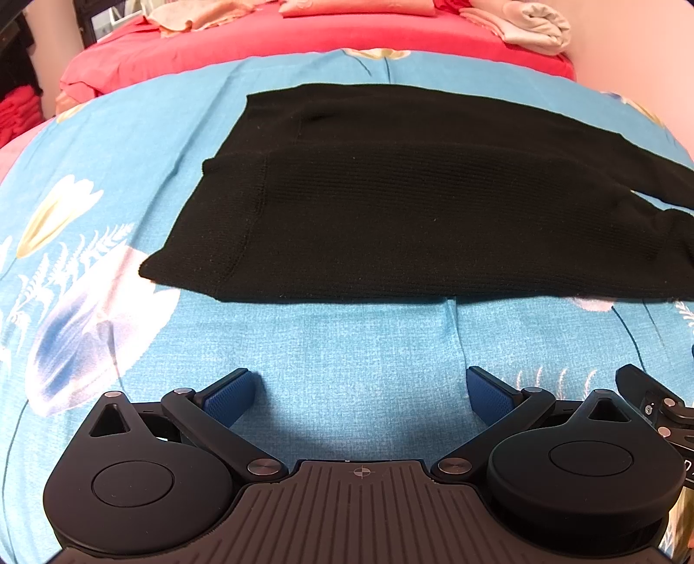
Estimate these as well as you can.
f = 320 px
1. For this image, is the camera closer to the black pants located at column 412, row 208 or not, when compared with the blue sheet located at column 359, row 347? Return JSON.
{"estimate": false}
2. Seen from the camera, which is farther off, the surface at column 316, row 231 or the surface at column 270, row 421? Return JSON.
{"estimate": "surface at column 316, row 231"}
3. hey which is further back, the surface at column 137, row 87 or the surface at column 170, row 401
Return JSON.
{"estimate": "surface at column 137, row 87"}
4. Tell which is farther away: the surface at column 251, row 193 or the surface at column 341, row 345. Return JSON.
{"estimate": "surface at column 251, row 193"}
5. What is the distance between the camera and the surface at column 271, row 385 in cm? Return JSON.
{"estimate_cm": 14.1}
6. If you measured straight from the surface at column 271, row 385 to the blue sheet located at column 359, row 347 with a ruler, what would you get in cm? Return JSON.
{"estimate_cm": 4.5}
